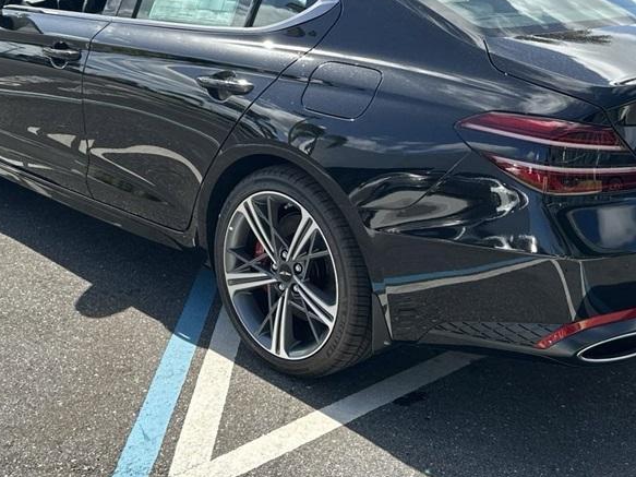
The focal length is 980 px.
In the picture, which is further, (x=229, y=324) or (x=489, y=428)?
(x=229, y=324)

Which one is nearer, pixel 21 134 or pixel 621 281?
pixel 621 281

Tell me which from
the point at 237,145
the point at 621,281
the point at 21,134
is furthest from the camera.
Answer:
the point at 21,134

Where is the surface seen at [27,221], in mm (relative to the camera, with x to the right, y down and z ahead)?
(-1496, -91, 5082)

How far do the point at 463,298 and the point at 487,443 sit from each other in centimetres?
53

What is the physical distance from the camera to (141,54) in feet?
12.5

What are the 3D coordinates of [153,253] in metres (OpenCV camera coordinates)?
(-0.79, 0.07, 4.72)

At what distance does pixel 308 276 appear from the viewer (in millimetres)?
3420

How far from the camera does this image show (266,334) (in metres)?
3.60

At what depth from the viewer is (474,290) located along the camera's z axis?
294cm

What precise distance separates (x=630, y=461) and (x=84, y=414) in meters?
1.77

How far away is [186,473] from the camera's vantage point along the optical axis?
3.00 m

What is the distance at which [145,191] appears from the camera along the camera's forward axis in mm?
3919

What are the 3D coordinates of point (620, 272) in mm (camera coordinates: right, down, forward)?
(856, 95, 2791)

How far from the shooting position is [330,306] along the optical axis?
3322 mm

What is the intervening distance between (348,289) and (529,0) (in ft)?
4.13

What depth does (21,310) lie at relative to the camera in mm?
4063

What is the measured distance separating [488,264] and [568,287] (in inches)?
9.4

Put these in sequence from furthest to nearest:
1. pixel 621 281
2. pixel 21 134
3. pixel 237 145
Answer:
pixel 21 134 > pixel 237 145 > pixel 621 281

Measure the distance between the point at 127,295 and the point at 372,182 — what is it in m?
1.63

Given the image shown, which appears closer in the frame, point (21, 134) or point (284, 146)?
point (284, 146)

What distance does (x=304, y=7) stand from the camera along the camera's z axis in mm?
3419

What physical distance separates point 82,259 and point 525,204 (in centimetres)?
250
